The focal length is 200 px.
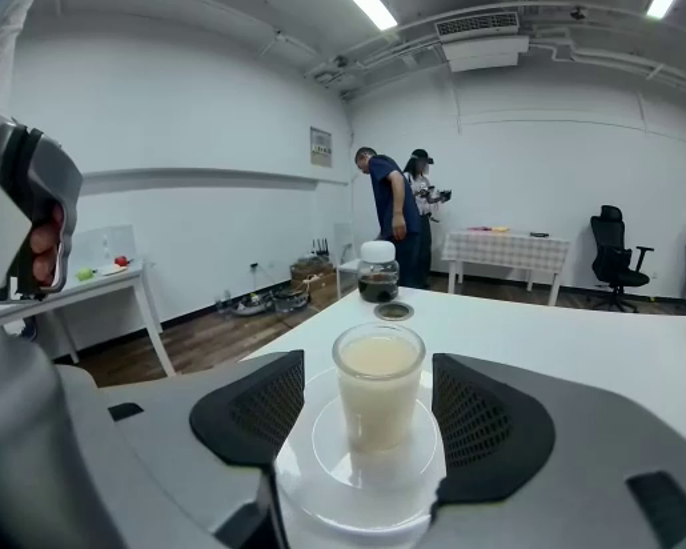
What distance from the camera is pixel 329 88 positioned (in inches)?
89.25

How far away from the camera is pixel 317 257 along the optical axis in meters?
2.653

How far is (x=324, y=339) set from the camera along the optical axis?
0.282 m

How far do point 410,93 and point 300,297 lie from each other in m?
3.044

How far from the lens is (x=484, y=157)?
182.9cm

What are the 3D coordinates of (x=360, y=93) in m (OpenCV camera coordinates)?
(0.206, -2.831, 2.433)

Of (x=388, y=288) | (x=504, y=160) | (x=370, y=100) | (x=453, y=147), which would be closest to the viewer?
(x=388, y=288)

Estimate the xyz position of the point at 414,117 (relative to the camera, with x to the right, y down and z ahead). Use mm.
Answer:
(947, -2133, 2146)

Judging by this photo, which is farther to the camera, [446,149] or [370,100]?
[370,100]

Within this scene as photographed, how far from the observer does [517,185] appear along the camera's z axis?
1.698m

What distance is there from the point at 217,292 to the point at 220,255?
0.393 meters

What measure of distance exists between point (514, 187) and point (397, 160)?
159.9 centimetres

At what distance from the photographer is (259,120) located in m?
1.764

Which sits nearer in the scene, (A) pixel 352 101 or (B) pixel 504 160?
(B) pixel 504 160

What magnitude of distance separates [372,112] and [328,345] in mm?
3395

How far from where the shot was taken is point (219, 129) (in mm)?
1515

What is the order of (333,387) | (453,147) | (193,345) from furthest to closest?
(453,147)
(193,345)
(333,387)

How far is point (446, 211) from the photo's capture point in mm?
2316

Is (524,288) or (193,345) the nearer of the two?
(193,345)

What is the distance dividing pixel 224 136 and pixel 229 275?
4.638 feet

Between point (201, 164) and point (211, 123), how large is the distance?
1.381 ft

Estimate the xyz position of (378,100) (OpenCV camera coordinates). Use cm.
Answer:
(48.5, -260.6, 234.1)

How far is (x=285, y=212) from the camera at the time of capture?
239.3cm
